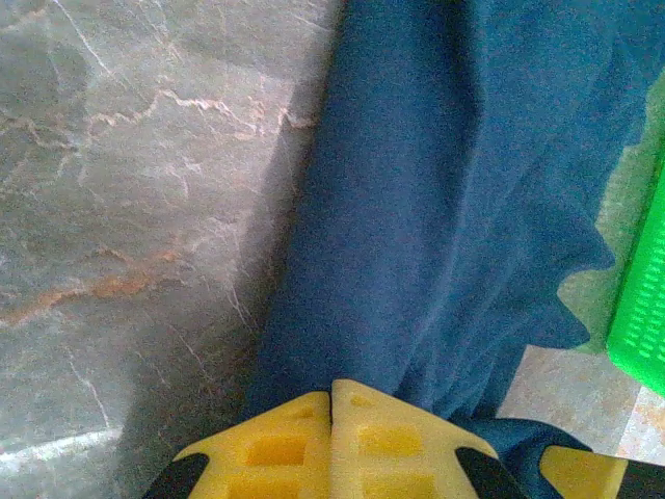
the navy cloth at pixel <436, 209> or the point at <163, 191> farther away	the navy cloth at pixel <436, 209>
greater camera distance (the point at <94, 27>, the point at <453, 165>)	the point at <453, 165>
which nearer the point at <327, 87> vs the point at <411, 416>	the point at <411, 416>
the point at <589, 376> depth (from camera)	36.5 cm
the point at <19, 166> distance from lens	8.6 cm
